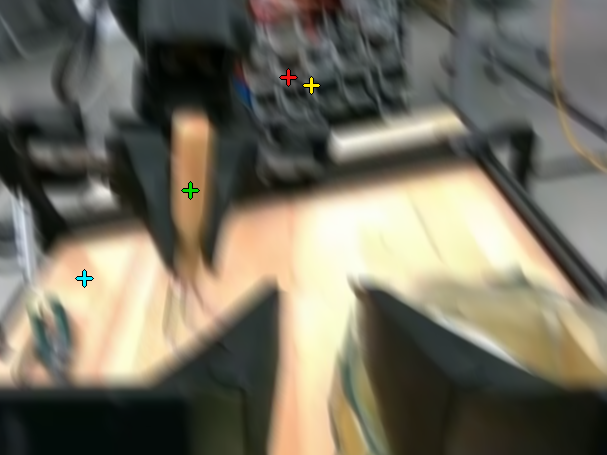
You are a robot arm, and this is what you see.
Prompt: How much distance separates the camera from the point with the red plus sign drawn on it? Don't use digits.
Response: two thousand one hundred forty-two millimetres

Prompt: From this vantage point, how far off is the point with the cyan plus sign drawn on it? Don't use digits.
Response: six hundred thirteen millimetres

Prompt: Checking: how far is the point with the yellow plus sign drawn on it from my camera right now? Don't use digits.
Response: two thousand one hundred seventy-seven millimetres

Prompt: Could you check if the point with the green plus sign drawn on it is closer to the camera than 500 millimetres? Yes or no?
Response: yes

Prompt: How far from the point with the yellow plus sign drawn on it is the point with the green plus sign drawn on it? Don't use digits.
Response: two thousand one hundred twenty-two millimetres

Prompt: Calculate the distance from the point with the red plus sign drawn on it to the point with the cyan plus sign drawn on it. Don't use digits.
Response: one thousand seven hundred seventy-six millimetres

